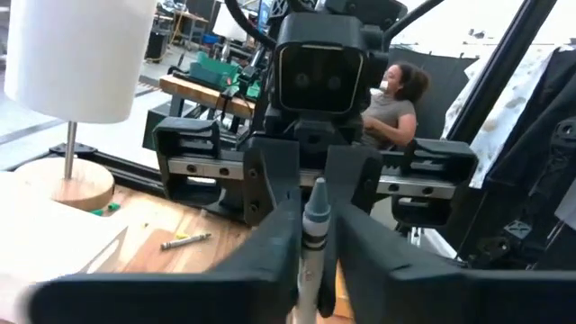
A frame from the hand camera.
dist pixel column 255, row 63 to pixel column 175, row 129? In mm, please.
1663 mm
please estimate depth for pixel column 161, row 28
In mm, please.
4779 mm
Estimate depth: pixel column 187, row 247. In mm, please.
495 mm
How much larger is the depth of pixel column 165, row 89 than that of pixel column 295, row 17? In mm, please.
1397 mm
